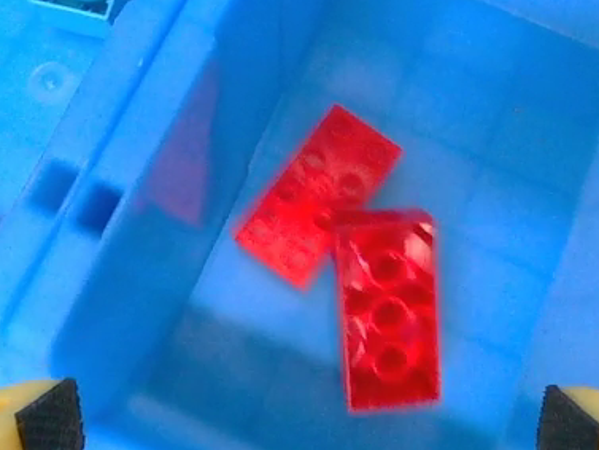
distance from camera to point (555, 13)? 24.9 centimetres
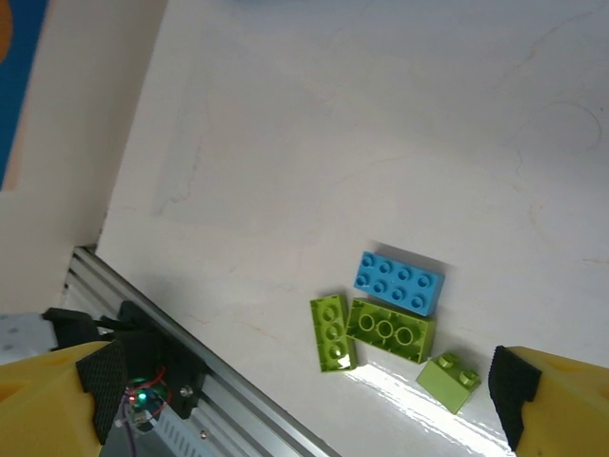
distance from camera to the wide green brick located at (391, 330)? 28.3 centimetres
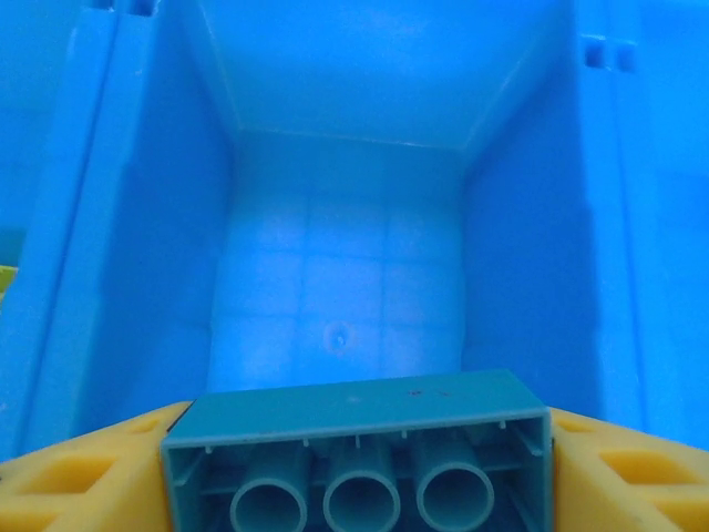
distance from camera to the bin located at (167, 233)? 15.1 centimetres
